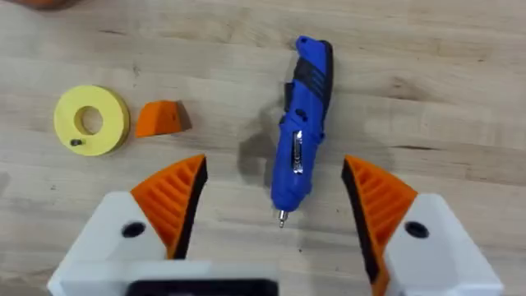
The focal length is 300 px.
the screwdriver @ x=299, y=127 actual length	22.4 centimetres
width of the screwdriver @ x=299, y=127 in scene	5.5 centimetres
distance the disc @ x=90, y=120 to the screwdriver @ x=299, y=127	27.1 centimetres
